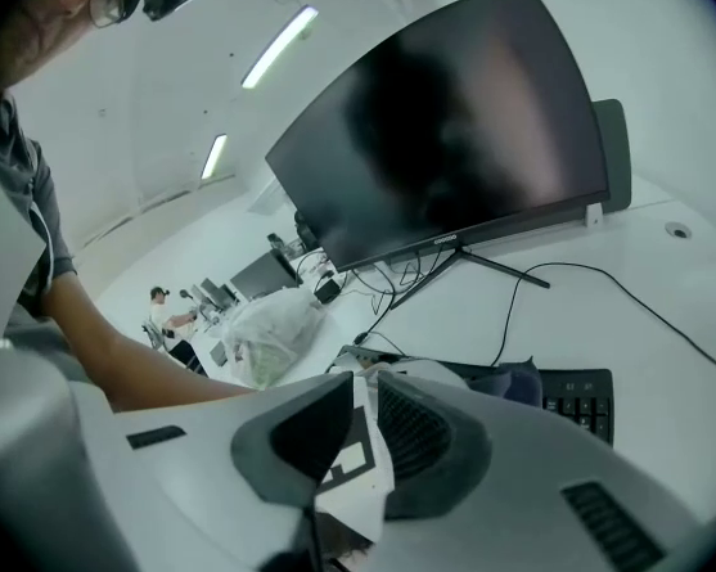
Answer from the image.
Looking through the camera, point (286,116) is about 276 cm away.
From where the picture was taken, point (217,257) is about 385 cm away.
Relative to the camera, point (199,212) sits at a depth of 365 cm.
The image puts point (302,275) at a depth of 120 cm.
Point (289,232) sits 506 cm from the camera.
